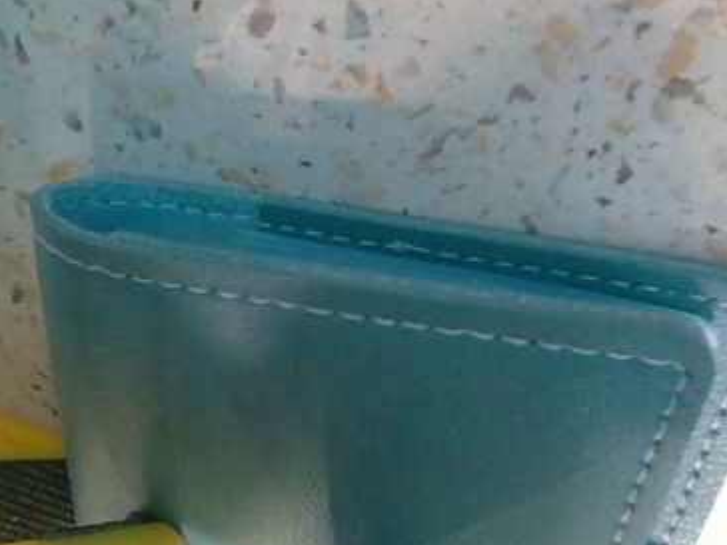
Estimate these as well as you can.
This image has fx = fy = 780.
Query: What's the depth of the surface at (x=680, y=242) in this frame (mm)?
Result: It's roughly 86mm from the lens.
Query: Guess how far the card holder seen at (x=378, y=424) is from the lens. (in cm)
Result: The depth is 8.1cm.
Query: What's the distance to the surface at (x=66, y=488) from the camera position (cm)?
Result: The camera is 10.7cm from the surface at (x=66, y=488).
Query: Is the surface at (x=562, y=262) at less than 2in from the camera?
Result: no
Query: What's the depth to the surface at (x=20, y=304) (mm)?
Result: Close to 104mm.
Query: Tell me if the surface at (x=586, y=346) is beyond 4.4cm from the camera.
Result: yes
